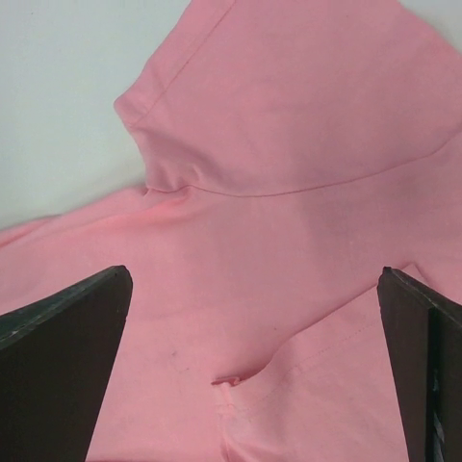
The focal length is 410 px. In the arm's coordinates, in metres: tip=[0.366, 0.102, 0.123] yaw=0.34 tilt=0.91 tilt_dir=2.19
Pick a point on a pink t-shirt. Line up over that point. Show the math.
Pink t-shirt: at (346, 159)
Spot straight below the gripper: (316, 255)
Gap right in the image ≈ 0.019 m
Gap up in the image ≈ 0.056 m
Image right, in the arm's axes = (cos(yaw), sin(yaw)) = (cos(0.34), sin(0.34)) = (0.943, 0.333)
Image up, in the arm's axes = (-sin(yaw), cos(yaw)) = (-0.333, 0.943)
Move = gap right · image right + gap up · image up = 0.019 · (0.943, 0.333) + 0.056 · (-0.333, 0.943) = (-0.001, 0.059) m
New position = tip + move = (0.366, 0.102) + (-0.001, 0.059) = (0.365, 0.161) m
Distance to move = √((-0.001)² + 0.059²) = 0.059 m
Lined up before moving (within 0.02 m)? 0.059 ≥ 0.02, so no
